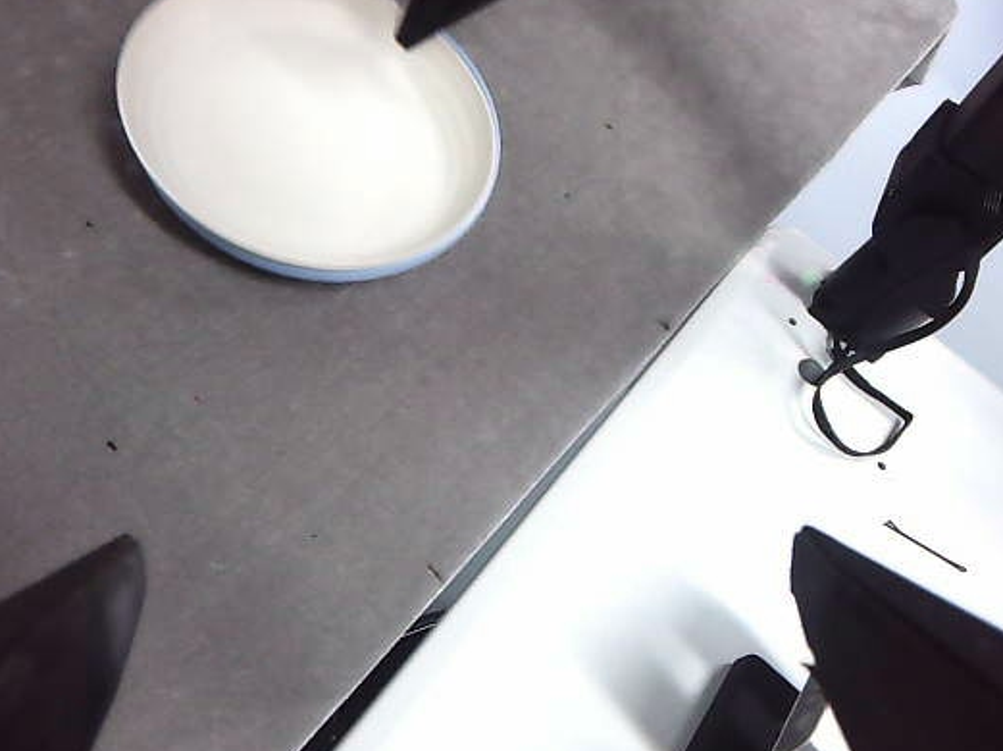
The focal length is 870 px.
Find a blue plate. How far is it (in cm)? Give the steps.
Position in the image: (303, 266)
Edges: (126, 34), (482, 213)
Span in the image = sqrt((482 - 126)^2 + (213 - 34)^2) = 398 px
Physical span ≈ 21.7 cm
Distance from the camera = focal length * physical span / span in the image = 870 * 21.7 / 398 = 47.4 cm
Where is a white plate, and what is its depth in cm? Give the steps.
Position in the image: (295, 114)
Edges: (121, 47), (487, 200)
Span in the image = sqrt((487 - 121)^2 + (200 - 47)^2) = 397 px
Physical span ≈ 21.6 cm
Distance from the camera = focal length * physical span / span in the image = 870 * 21.6 / 397 = 47.3 cm
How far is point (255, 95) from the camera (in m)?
0.510
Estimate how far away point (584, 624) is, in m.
0.425
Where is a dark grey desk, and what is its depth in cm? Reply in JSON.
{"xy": [611, 114], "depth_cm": 62.8}
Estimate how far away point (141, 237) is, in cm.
45.2
